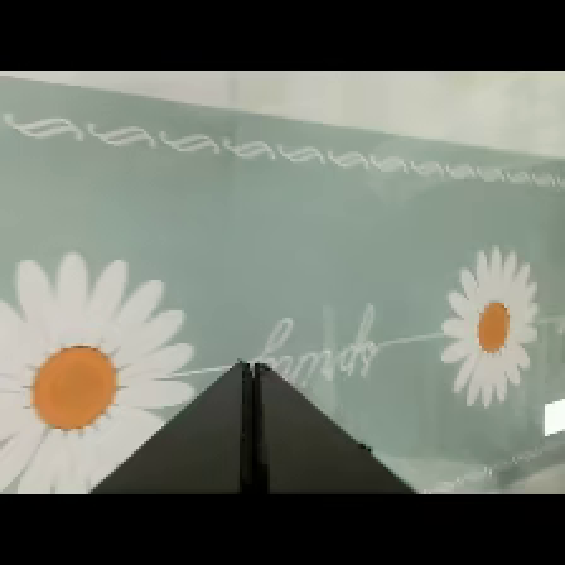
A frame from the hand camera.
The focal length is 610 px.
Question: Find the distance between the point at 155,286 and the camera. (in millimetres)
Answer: 285 millimetres

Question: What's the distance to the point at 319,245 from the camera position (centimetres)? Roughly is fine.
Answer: 34 centimetres

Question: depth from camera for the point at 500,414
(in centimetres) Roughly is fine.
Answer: 45 centimetres

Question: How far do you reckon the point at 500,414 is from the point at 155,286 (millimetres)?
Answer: 300 millimetres

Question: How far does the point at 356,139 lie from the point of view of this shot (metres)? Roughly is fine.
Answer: 0.35 metres

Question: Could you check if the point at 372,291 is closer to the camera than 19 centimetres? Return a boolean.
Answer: False

